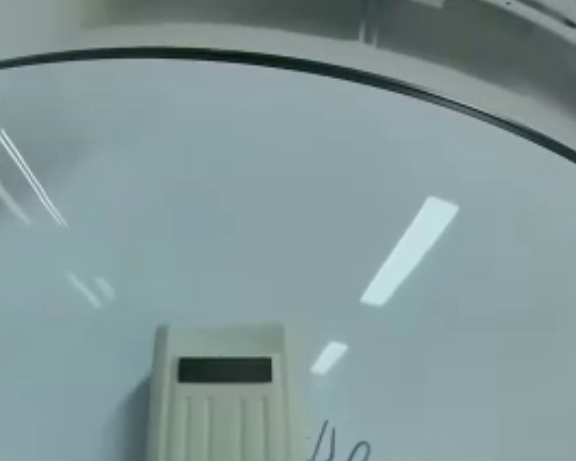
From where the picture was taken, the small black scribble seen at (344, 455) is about 12.3 centimetres away.
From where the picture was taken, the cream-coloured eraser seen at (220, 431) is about 8.6 centimetres away.
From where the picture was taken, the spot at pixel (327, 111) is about 27.4 centimetres away.
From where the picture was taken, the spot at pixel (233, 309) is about 15.9 centimetres away.
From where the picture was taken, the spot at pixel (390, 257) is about 19.1 centimetres away.
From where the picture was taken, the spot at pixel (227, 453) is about 8.3 centimetres away.
